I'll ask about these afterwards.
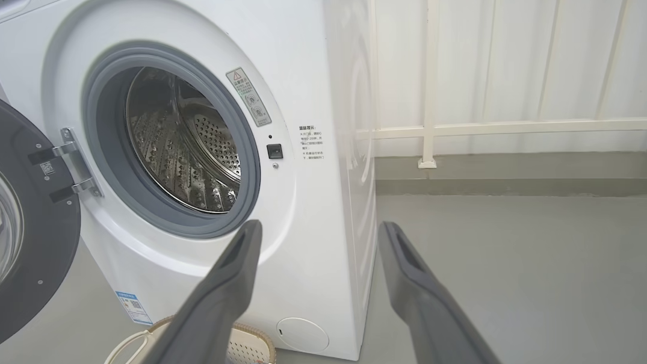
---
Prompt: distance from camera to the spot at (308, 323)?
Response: 55.8 centimetres

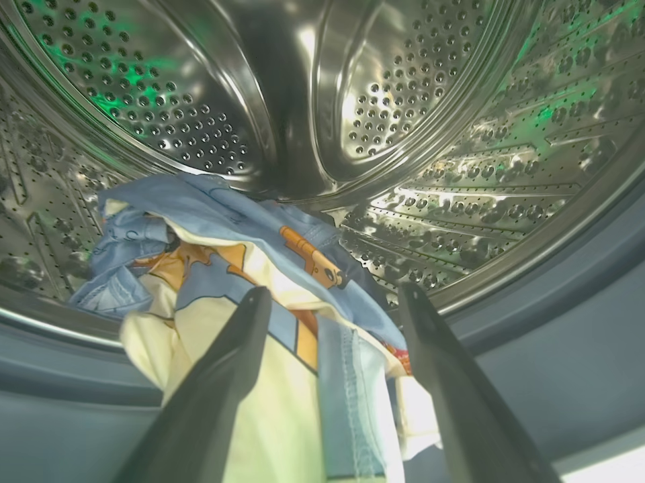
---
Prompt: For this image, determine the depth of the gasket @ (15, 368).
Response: 13.1 centimetres

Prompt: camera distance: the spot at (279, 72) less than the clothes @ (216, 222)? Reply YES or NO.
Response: NO

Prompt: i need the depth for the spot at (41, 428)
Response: 12.1 centimetres

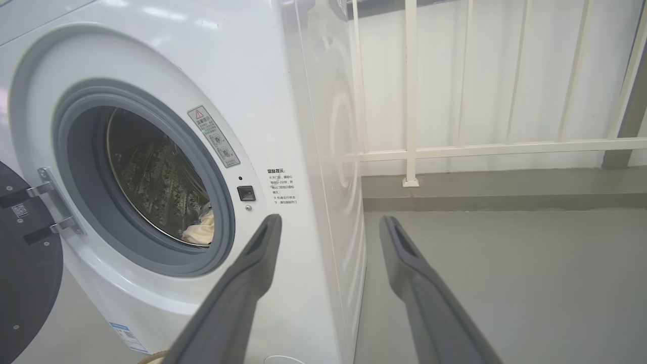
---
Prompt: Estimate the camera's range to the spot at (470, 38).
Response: 92.6 centimetres

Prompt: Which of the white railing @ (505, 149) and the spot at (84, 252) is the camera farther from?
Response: The white railing @ (505, 149)

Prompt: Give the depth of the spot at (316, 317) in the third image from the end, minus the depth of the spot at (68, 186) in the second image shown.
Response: 22.6 centimetres

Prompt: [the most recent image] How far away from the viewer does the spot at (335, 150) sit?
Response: 42.2 centimetres

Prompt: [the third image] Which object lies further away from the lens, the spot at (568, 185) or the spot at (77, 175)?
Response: The spot at (568, 185)

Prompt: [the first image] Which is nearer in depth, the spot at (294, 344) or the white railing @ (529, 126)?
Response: The spot at (294, 344)

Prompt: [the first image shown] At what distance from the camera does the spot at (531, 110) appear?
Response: 117.5 centimetres

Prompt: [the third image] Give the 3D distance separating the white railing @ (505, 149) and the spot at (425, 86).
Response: 44.1 centimetres

